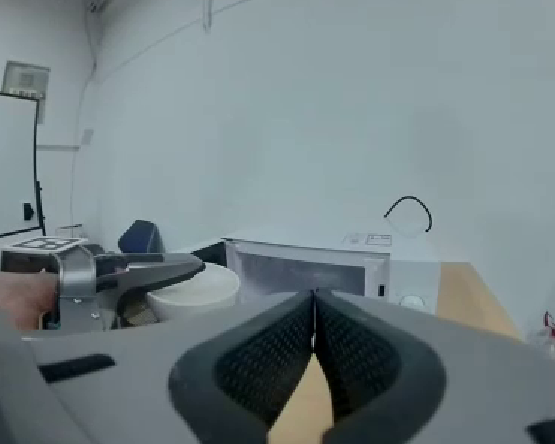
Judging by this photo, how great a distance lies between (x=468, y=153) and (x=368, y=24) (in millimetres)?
672

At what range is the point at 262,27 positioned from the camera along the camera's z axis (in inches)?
33.65

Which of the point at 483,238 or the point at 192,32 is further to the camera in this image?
the point at 192,32

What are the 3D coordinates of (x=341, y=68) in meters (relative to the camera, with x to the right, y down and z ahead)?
(0.246, -0.621, 0.748)

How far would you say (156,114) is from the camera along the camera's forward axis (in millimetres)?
1291

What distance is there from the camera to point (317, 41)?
761mm

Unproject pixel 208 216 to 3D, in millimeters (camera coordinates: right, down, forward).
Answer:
(-372, -26, 1235)

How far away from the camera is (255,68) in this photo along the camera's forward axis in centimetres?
92.0

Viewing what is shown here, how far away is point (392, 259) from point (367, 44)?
0.869m

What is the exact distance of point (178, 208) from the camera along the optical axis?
1339 millimetres

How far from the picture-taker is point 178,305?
18.9cm

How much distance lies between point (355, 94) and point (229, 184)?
0.726m

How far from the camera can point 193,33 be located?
1.045 meters

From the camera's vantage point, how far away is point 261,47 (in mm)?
882

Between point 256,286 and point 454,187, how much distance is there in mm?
755

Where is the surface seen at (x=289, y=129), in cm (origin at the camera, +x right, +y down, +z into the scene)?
(4.4, -39.7, 91.5)

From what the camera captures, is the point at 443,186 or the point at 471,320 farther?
the point at 443,186

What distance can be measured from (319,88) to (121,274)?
0.917 meters

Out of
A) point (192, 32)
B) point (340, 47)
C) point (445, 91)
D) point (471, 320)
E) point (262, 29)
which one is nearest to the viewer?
point (471, 320)

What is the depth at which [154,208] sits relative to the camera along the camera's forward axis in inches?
57.28

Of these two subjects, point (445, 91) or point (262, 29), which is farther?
point (262, 29)

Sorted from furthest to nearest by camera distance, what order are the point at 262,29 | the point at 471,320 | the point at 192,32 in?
1. the point at 192,32
2. the point at 262,29
3. the point at 471,320

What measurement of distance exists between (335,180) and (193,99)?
91.0 cm
